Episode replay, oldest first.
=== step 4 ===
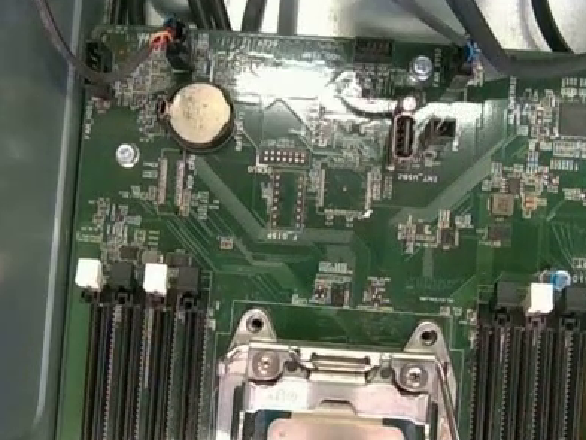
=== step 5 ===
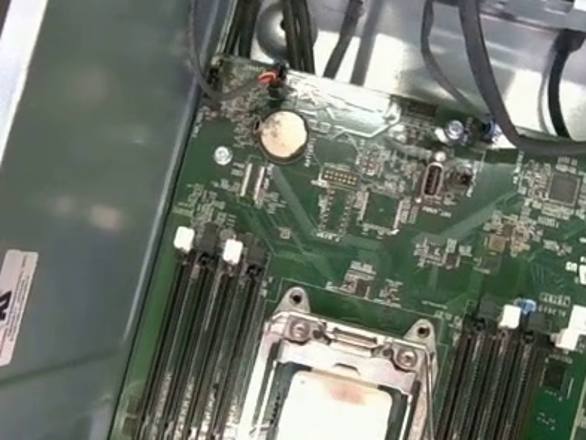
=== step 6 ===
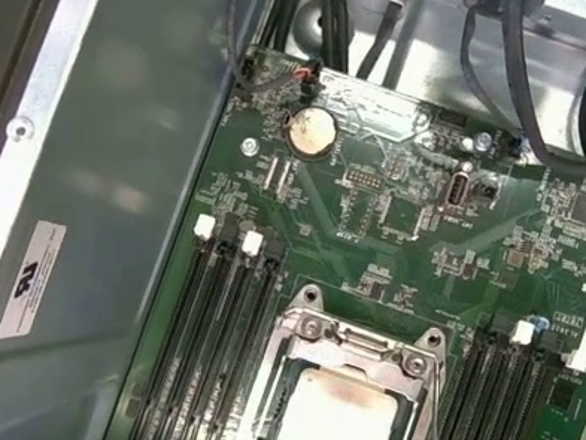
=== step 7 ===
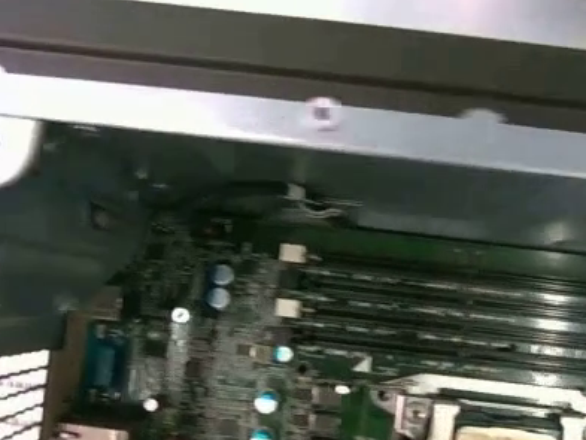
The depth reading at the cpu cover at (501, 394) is 221 millimeters.
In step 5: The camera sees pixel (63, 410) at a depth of 197 millimeters.
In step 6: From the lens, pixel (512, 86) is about 212 millimeters away.
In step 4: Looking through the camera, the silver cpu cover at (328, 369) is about 182 millimeters away.
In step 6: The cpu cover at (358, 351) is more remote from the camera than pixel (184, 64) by 40 millimeters.
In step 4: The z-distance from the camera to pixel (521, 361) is 183 millimeters.
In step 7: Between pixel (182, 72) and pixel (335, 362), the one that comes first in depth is pixel (182, 72).
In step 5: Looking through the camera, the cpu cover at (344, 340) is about 243 millimeters away.
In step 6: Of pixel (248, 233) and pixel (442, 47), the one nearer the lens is pixel (248, 233).
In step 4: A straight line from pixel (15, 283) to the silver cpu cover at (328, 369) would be 95 millimeters long.
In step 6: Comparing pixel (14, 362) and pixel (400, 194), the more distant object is pixel (400, 194).
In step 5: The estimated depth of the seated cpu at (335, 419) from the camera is 237 millimeters.
